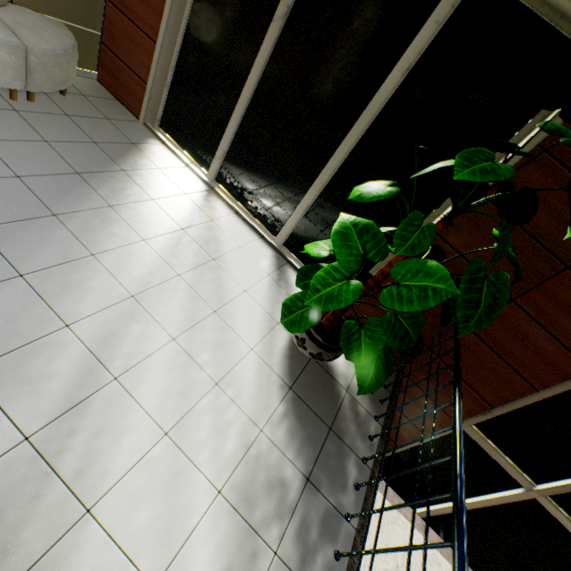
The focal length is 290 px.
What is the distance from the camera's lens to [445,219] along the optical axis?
6.55ft

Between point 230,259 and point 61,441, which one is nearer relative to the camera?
point 61,441

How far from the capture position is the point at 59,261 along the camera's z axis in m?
2.22

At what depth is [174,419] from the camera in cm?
195

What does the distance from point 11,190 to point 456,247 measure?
408 cm

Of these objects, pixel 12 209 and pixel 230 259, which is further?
pixel 230 259

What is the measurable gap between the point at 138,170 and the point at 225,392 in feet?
9.34

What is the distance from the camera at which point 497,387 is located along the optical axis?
3.24 m

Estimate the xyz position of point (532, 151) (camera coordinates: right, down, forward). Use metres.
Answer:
(2.05, -1.11, 2.37)

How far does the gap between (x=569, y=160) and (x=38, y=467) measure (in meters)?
4.13

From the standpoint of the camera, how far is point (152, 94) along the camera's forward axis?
3.94 metres

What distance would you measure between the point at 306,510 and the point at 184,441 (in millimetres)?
1002

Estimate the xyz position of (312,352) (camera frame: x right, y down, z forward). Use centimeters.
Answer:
(26, 63, 273)

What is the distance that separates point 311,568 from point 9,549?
1.62 metres

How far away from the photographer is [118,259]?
8.25ft

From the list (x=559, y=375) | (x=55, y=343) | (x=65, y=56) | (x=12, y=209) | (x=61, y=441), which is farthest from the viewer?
(x=65, y=56)

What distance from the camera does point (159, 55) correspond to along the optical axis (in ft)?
11.9

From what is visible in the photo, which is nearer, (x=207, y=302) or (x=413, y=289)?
(x=413, y=289)

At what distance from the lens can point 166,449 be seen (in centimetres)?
182

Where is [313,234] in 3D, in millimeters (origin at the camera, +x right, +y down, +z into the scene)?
(371, -670, 3779)

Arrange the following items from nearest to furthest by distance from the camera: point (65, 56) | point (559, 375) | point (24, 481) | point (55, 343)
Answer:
point (24, 481) < point (55, 343) < point (559, 375) < point (65, 56)

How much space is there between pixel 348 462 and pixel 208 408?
51.9 inches

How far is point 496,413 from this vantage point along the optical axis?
3.33 m
